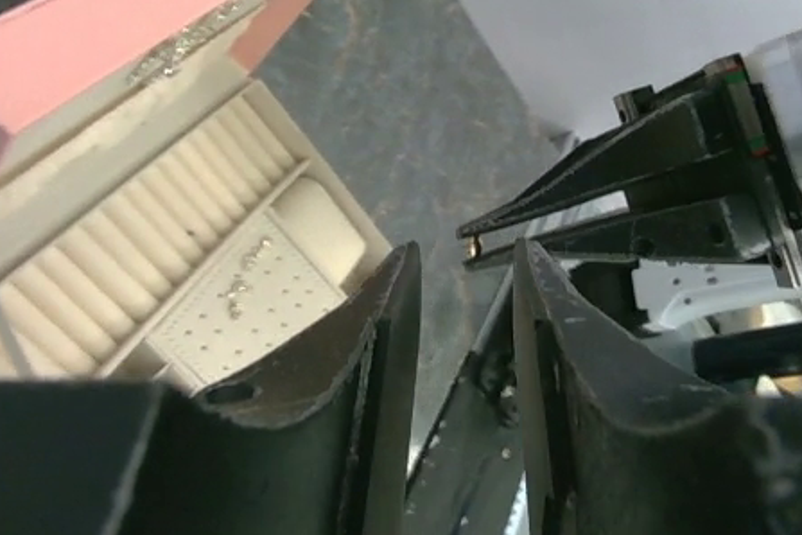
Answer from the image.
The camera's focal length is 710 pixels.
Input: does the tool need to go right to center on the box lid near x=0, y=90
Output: Nope
